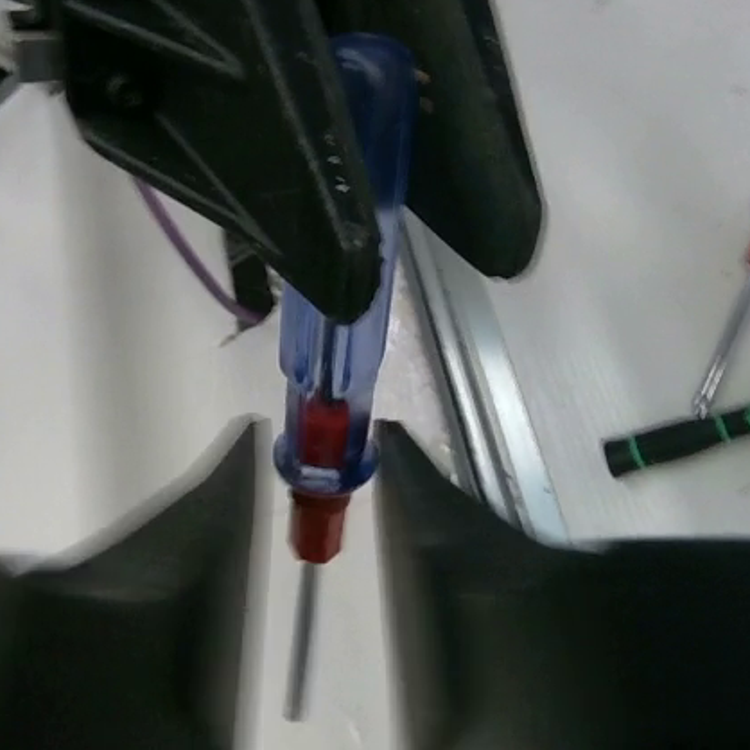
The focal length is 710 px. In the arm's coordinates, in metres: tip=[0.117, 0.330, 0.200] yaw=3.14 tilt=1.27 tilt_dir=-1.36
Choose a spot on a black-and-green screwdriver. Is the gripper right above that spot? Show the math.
Black-and-green screwdriver: pixel (673, 440)
Where the gripper would land: (596, 514)
Gap right in the image ≈ 0.039 m
Gap up in the image ≈ 0.026 m
Image right, in the arm's axes = (cos(yaw), sin(yaw)) = (cos(3.14), sin(3.14)) = (-1.000, 0.002)
Image up, in the arm's axes = (-sin(yaw), cos(yaw)) = (-0.002, -1.000)
Move = gap right × image right + gap up × image up = 0.039 × (-1.000, 0.002) + 0.026 × (-0.002, -1.000) = (-0.039, -0.026) m
New position = tip + move = (0.117, 0.330) + (-0.039, -0.026) = (0.078, 0.304) m
Distance to move = √((-0.039)² + (-0.026)²) = 0.047 m
Lined up (within 0.02 m)? 0.047 ≥ 0.02, so no
